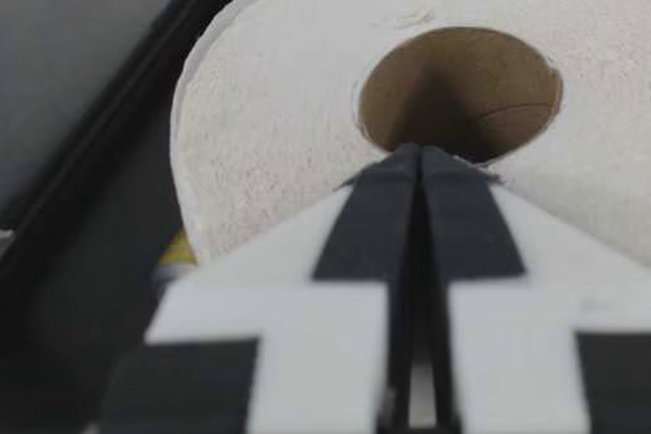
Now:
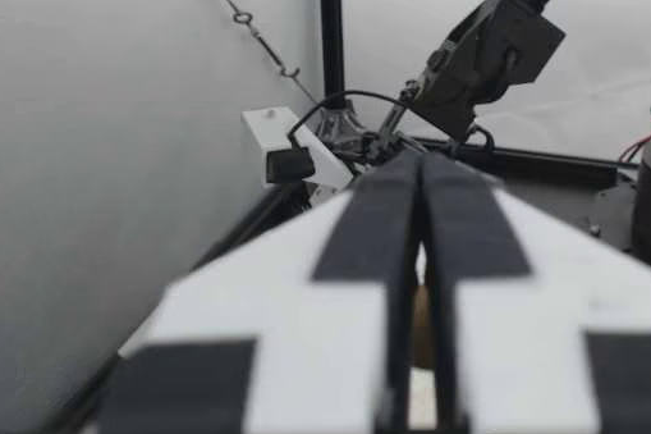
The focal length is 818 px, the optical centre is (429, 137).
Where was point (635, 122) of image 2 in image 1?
out of view
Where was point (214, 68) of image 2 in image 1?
out of view
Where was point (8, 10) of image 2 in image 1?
out of view
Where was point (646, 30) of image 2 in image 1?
out of view
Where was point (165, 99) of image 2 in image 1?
out of view
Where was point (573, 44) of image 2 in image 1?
out of view
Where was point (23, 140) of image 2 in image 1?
out of view
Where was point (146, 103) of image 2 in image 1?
out of view
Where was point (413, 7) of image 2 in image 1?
out of view
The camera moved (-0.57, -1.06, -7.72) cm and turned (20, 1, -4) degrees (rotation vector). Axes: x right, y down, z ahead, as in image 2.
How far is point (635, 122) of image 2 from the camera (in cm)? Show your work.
In image 1: out of view, so can't triangulate
Depth ≈ 81.5 cm
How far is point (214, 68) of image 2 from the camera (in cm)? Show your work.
In image 1: out of view, so can't triangulate
Depth ≈ 63.0 cm
